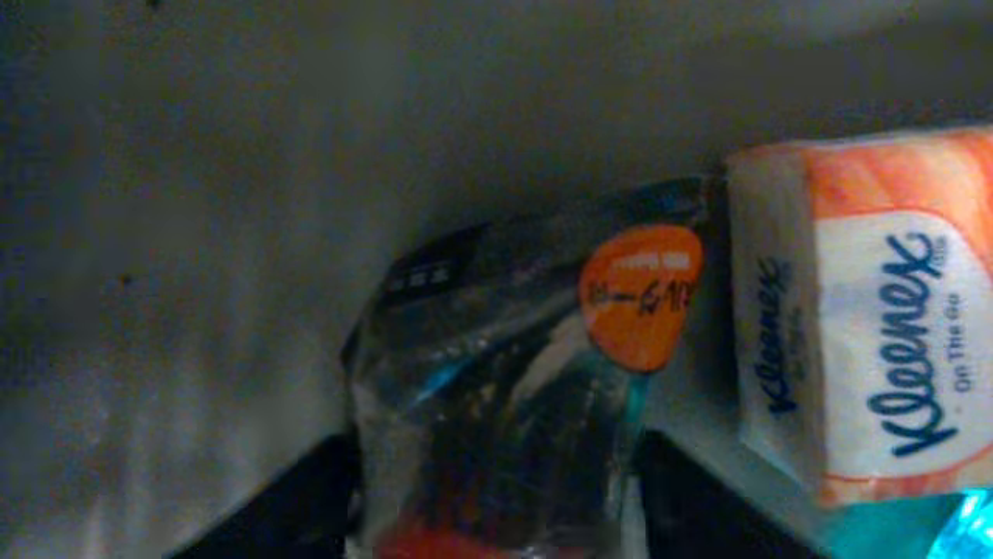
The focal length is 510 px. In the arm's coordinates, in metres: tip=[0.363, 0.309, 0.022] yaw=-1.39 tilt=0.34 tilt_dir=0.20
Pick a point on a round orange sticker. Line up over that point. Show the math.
Round orange sticker: pixel (640, 295)
Spot straight below the gripper: (492, 458)
Error right in the picture ≈ 0.020 m
Error up in the picture ≈ 0.035 m
Picture right, in the arm's axes = (cos(yaw), sin(yaw)) = (cos(-1.39), sin(-1.39)) = (0.180, -0.984)
Picture up, in the arm's axes = (-sin(yaw), cos(yaw)) = (0.984, 0.180)
Move = error right * picture right + error up * picture up = 0.020 * (0.180, -0.984) + 0.035 * (0.984, 0.180) = (0.038, -0.013) m
Target = tip + move = (0.363, 0.309) + (0.038, -0.013) = (0.401, 0.296) m
Length of the move = sqrt(0.038^2 + (-0.013)^2) = 0.040 m
Lined up before the move (within 0.02 m)? 0.040 >= 0.02, so no
